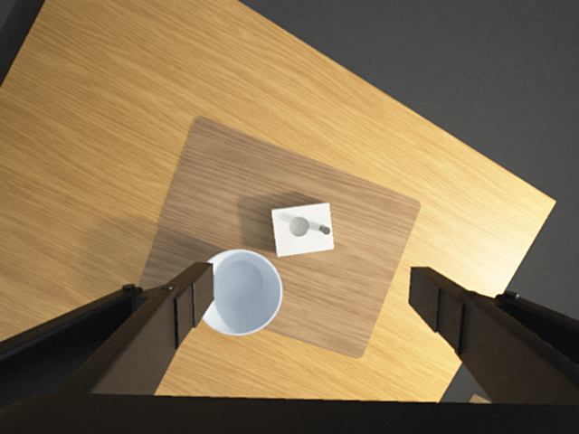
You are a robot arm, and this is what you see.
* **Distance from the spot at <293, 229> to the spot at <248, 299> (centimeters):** 13.0
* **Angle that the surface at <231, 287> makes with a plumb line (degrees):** 90
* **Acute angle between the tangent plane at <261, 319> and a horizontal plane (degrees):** 69
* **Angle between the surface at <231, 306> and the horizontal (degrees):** 59
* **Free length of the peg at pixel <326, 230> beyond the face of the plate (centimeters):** 2.6
